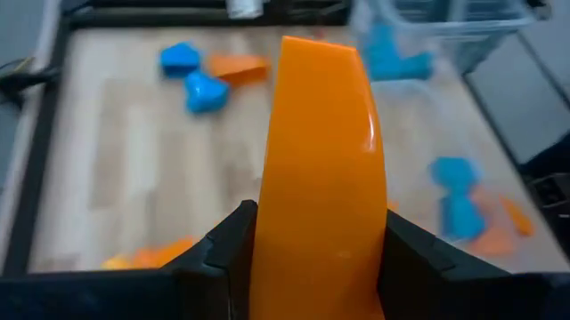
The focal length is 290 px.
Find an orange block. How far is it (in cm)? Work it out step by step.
Pixel: (321, 213)
Endpoints: (263, 177), (385, 182)
Size in the image = √((385 − 263)² + (182 − 177)²) = 122 px
True size ≈ 3.6 cm
Distance from the camera = focal length × true size ÷ size in the image = 290 × 3.6 ÷ 122 = 8.6 cm
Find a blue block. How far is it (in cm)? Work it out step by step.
Pixel: (207, 88)
Endpoints: (187, 92), (229, 89)
Size in the image = √((229 − 187)² + (92 − 89)²) = 42 px
True size ≈ 6.4 cm
Distance from the camera = focal length × true size ÷ size in the image = 290 × 6.4 ÷ 42 = 44.2 cm
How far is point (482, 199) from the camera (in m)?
0.464
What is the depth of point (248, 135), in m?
0.456
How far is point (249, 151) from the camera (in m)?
0.443
